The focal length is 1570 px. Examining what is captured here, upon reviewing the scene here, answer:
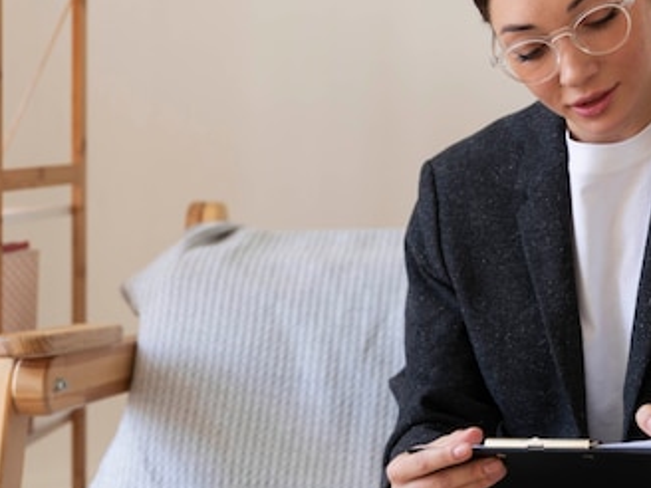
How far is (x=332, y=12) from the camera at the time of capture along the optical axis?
265cm

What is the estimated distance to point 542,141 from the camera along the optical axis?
5.17 ft

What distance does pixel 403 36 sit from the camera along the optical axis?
260cm

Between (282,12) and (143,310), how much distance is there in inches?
32.4

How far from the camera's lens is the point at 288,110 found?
271cm

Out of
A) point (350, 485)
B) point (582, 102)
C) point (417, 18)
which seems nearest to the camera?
point (582, 102)

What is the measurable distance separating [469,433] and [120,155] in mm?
1668

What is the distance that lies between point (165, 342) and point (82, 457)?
53cm

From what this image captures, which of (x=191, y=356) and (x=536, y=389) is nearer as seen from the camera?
(x=536, y=389)

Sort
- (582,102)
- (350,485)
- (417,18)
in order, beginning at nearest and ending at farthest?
1. (582,102)
2. (350,485)
3. (417,18)

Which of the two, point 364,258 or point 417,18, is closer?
point 364,258

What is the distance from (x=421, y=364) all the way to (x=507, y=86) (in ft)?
3.57

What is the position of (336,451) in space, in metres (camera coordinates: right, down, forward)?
(0.01, 0.25, 1.90)

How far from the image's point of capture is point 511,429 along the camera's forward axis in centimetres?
155

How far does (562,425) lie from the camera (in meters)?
1.51

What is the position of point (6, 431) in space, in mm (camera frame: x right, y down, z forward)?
(-347, 205, 1741)

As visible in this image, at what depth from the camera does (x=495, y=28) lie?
1456 mm

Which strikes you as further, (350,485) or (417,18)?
(417,18)

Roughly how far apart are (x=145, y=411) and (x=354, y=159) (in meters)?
0.84

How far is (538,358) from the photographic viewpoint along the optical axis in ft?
4.97

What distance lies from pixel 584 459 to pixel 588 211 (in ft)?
1.23

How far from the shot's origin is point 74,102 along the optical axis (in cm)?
238

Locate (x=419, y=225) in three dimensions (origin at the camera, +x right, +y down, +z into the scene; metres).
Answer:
(0.10, -0.02, 1.63)
